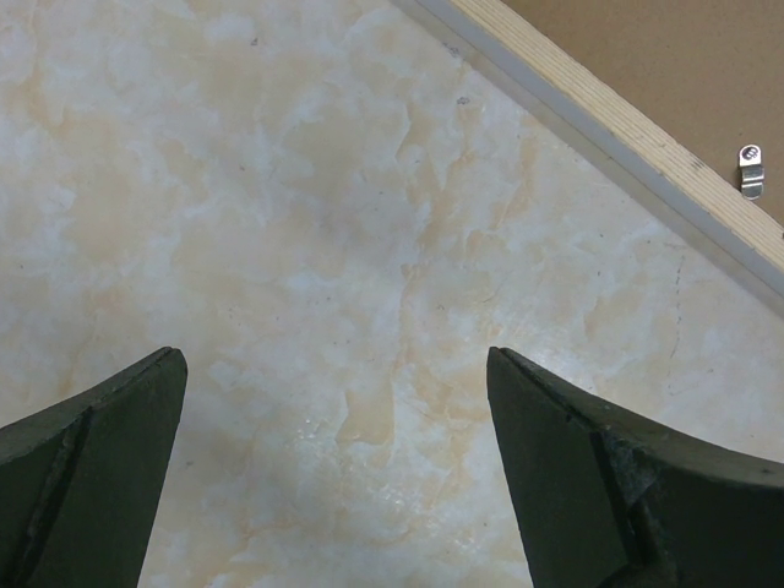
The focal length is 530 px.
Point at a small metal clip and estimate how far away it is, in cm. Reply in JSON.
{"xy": [750, 172], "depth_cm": 23.3}
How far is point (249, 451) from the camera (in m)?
0.284
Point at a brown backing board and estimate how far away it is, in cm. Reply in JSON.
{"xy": [714, 63], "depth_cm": 23.1}
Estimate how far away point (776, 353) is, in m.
0.251
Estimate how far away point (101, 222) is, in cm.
28.4
